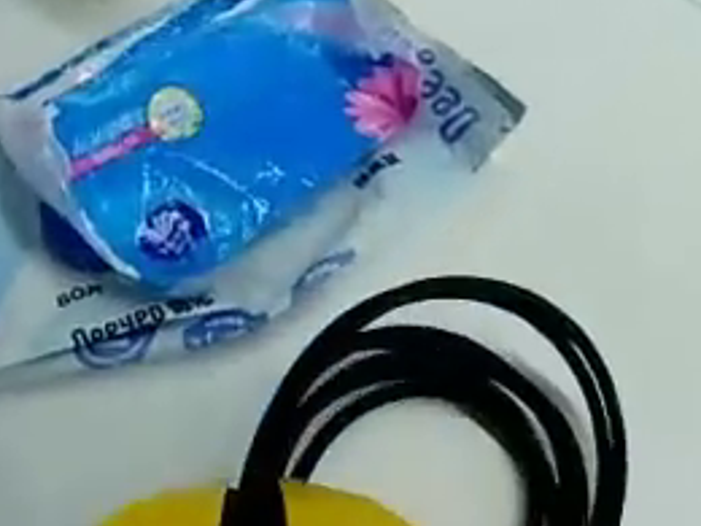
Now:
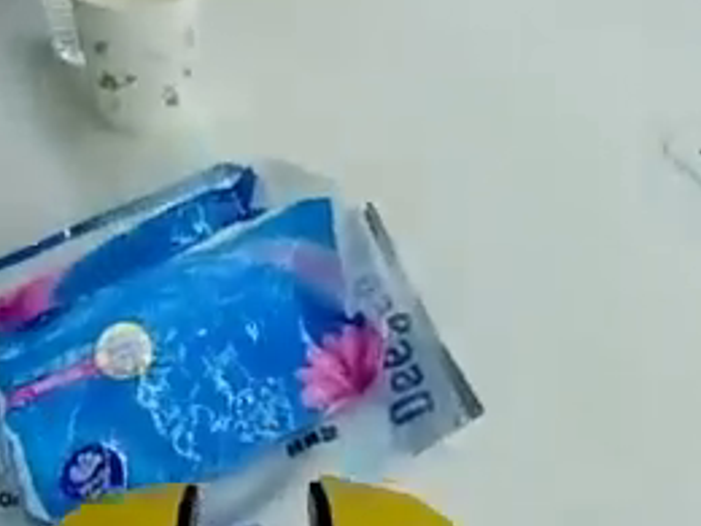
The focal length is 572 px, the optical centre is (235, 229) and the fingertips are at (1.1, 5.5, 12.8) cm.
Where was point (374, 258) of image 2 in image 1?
[387, 15]
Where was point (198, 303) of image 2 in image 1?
[232, 64]
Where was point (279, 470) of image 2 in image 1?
[351, 202]
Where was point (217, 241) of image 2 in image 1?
[238, 9]
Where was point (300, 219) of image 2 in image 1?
out of view
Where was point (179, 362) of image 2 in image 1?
[228, 120]
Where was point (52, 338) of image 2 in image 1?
[106, 99]
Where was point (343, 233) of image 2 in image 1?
out of view
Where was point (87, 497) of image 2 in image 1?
[171, 257]
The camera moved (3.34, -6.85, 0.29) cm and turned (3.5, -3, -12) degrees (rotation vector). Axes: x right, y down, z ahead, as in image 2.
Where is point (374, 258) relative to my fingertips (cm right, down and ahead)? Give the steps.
Match in image 1: (387, 15)
Lens distortion: too large to triangulate
Depth by eye ≈ 21.5 cm
Right of the camera ≈ 5.4 cm
Down from the camera ≈ 1.1 cm
From the fingertips = (right, down, depth) - fingertips = (5.4, 1.1, 21.5) - (1.1, 5.5, 12.8) = (4.3, -4.4, 8.7) cm
Would the fingertips close on that exact spot? no
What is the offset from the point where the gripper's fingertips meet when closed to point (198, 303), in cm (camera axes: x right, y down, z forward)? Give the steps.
Match in image 1: (232, 64)
Lens distortion: small
With the camera's turn undone = (232, 64) rotated by (-3.5, 3, 12) degrees = (292, 107)
Disparity in y = 107 - 303 = -196 px
Pixels from centre = 107 - 229 = -122 px
Depth = (focal length × move down - pixels from centre × move ahead) / disparity = (572 × (-6.85) - (-122) × 0.29) / (-196) = (-3918.2 - (-35.38)) / (-196) = -3882.82 / (-196) = 19.8 cm
Right of the camera = (x - centre x) × depth / focal length = (198 - 235) × 19.8 / 572 = -1.3 cm
Down from the camera = (y - centre y) × depth / focal length = (303 - 229) × 19.8 / 572 = 2.6 cm
From the fingertips = (right, down, depth) - fingertips = (-1.3, 2.6, 19.8) - (1.1, 5.5, 12.8) = (-2.4, -2.9, 7.0) cm
Would the fingertips close on that exact spot? no
